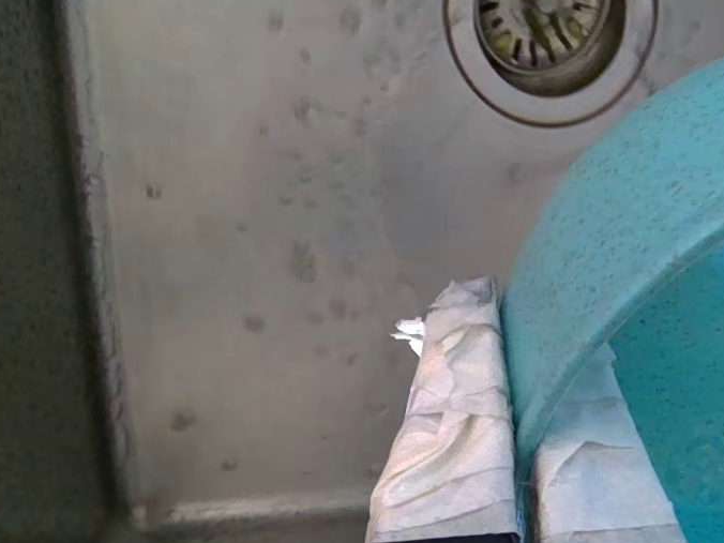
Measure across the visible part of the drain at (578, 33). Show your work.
True size: about 11.3 cm
Opposite edges: (448, 33), (652, 33)
Size in pixels = 652 - 448 = 204 px
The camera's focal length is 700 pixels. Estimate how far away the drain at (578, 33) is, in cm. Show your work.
Depth = focal length * true size / size in pixels = 700 * 11.3 / 204 = 38.8 cm
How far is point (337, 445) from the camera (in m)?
0.394
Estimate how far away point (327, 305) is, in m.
0.379
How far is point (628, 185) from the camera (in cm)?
11.0
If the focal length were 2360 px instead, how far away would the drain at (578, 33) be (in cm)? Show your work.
Depth = focal length * true size / size in pixels = 2360 * 11.3 / 204 = 130.7 cm
